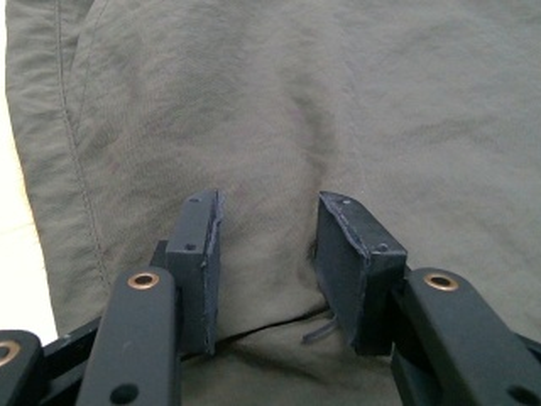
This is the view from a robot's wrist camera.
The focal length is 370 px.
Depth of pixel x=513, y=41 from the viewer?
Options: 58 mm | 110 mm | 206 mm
206 mm
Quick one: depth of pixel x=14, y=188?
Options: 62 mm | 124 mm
124 mm
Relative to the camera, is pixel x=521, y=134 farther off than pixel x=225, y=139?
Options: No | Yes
Yes
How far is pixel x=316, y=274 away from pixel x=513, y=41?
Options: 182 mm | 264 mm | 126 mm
182 mm
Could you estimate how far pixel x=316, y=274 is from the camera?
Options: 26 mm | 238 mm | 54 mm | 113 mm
113 mm
